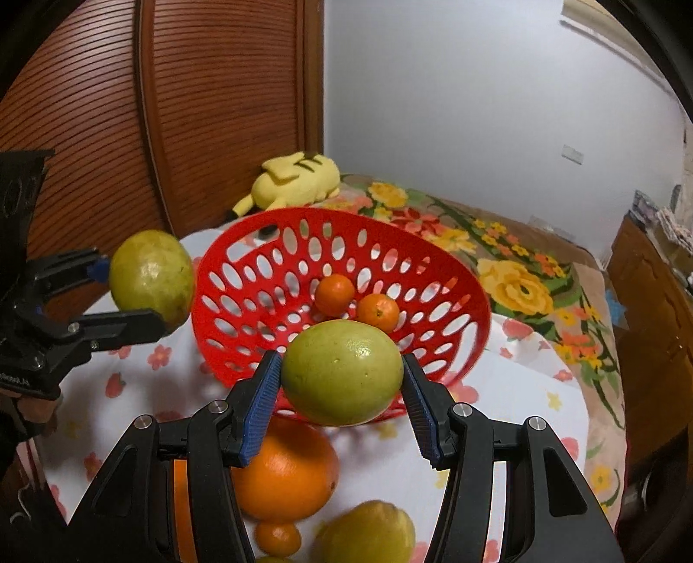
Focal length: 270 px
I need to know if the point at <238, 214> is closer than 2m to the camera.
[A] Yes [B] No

[A] Yes

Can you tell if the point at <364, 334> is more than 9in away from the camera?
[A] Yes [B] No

[B] No

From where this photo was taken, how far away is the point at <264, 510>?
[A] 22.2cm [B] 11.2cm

[B] 11.2cm

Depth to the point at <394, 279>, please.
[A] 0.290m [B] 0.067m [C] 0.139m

[A] 0.290m

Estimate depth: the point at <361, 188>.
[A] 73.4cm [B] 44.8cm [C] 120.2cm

[C] 120.2cm

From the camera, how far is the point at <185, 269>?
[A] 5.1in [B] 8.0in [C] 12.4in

[A] 5.1in

